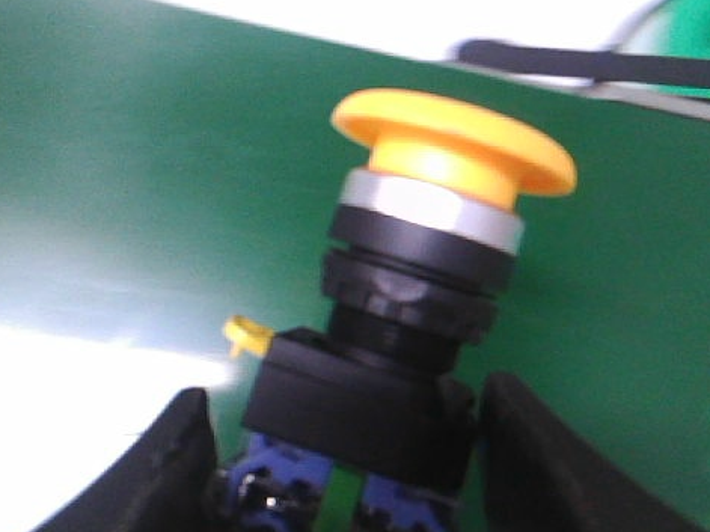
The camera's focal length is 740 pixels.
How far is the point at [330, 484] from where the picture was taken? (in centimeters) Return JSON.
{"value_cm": 10.0}
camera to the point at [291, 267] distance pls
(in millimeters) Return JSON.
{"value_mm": 199}
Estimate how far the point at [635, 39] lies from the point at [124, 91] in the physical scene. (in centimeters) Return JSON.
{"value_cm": 20.5}
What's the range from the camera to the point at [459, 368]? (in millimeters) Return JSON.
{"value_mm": 200}
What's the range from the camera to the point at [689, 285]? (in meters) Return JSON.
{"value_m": 0.214}
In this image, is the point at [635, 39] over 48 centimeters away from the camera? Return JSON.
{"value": false}
